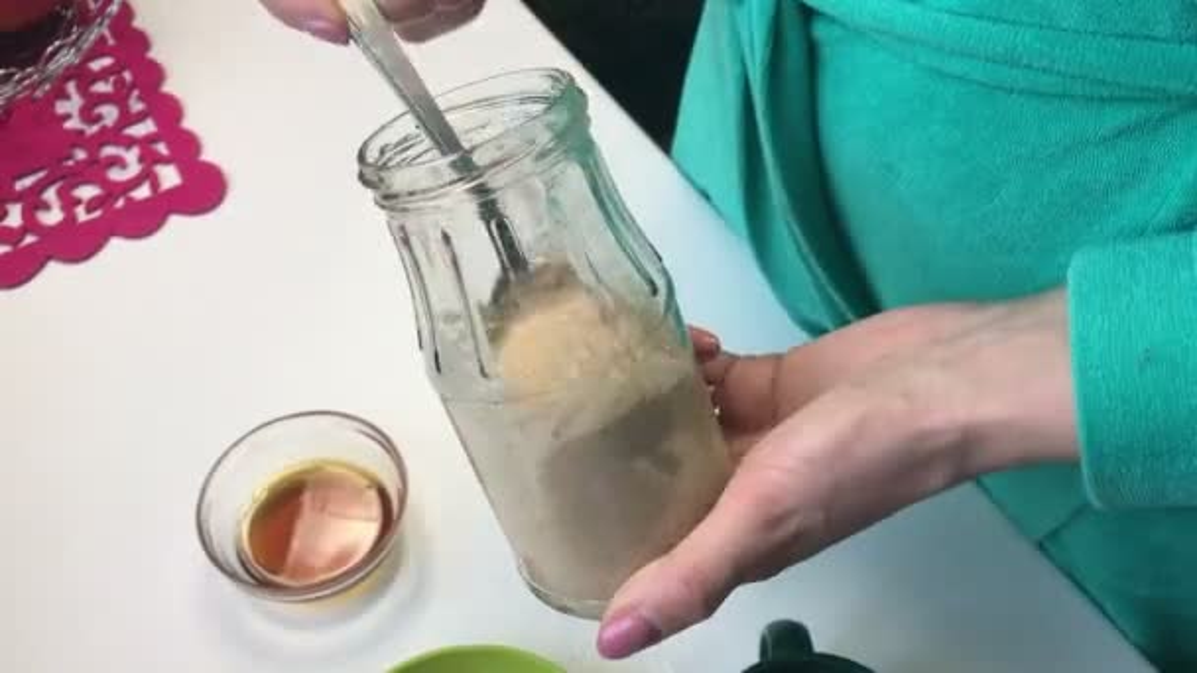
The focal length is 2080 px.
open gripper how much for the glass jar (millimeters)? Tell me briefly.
72 mm
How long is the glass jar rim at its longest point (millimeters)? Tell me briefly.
Around 66 mm, longest side.
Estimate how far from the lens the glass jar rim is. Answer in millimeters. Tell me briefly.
Around 566 mm.
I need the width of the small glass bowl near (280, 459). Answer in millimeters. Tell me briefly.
Around 74 mm across.
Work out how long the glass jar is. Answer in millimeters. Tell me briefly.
Looks like 146 mm.
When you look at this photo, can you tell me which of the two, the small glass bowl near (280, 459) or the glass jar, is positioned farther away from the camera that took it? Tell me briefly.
I'd go with the small glass bowl.
